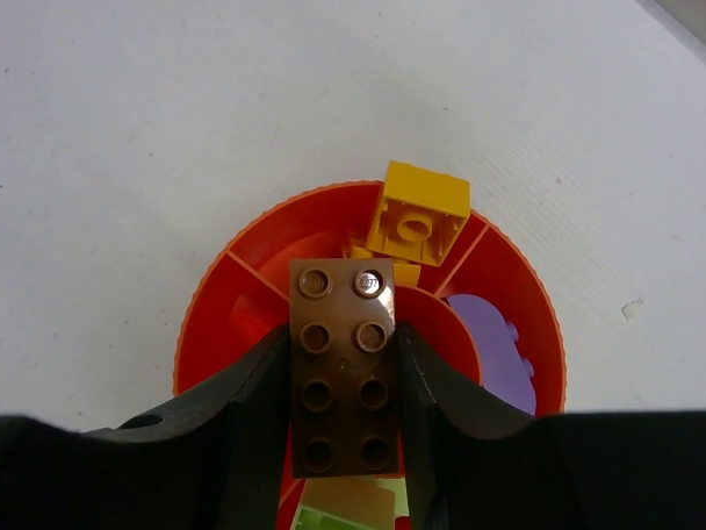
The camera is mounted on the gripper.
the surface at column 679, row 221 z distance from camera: 30 centimetres
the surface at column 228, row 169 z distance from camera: 27 centimetres
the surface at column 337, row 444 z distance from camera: 13 centimetres
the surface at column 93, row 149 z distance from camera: 27 centimetres
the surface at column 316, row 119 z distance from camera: 28 centimetres
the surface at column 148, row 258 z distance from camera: 26 centimetres
